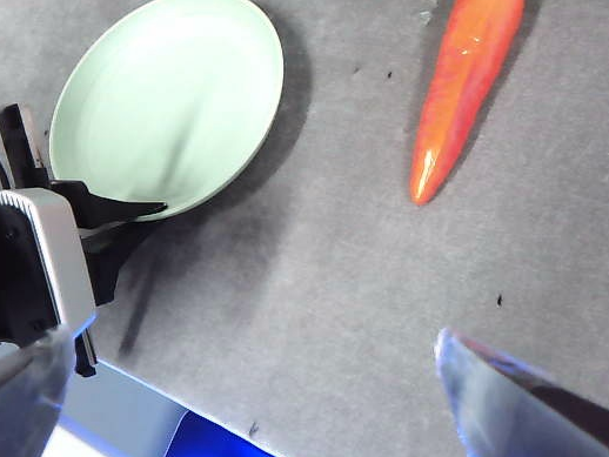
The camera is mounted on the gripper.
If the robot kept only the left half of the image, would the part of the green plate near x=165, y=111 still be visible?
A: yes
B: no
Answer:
A
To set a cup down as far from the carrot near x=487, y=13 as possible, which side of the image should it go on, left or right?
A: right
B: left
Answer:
B
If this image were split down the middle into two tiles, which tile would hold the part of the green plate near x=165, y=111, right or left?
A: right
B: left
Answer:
B
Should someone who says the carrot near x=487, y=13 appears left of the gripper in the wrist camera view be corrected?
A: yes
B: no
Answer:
A
